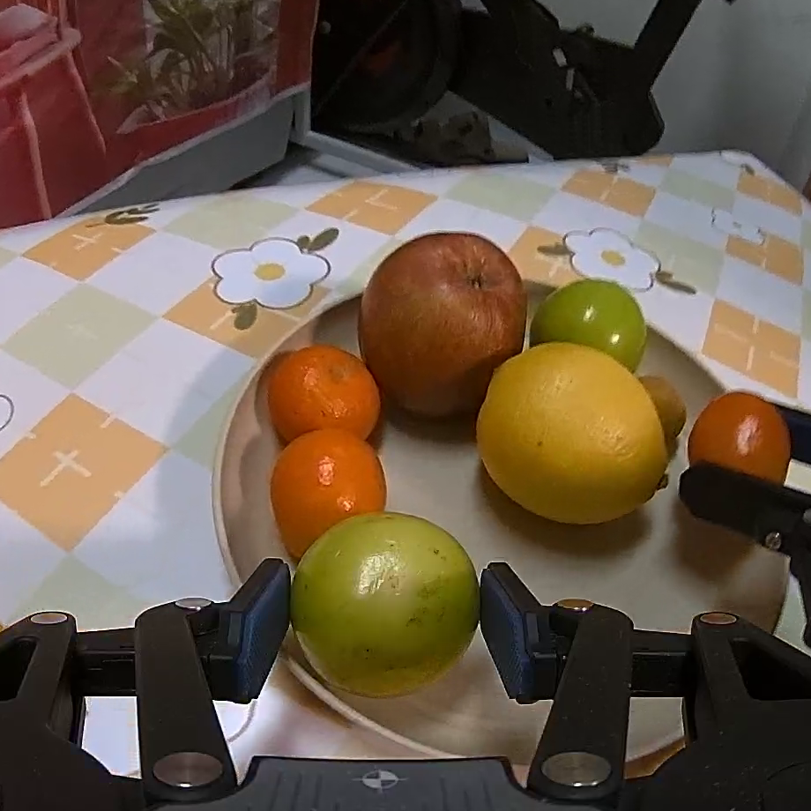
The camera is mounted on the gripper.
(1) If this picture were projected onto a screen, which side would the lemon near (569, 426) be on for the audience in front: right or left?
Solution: right
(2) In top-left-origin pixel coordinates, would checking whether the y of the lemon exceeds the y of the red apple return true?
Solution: yes
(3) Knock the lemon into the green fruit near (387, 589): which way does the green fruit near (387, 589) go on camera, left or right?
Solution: left
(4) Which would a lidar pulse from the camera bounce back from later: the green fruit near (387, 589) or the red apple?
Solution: the red apple
